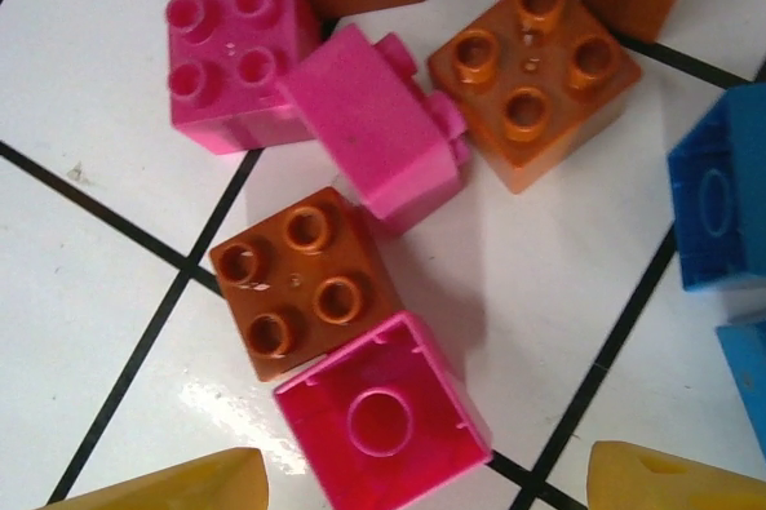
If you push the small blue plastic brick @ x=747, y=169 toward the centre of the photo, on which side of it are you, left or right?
right
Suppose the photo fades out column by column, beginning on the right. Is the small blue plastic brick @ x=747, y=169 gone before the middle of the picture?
yes
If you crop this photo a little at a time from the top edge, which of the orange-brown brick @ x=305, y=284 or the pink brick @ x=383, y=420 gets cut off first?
the orange-brown brick
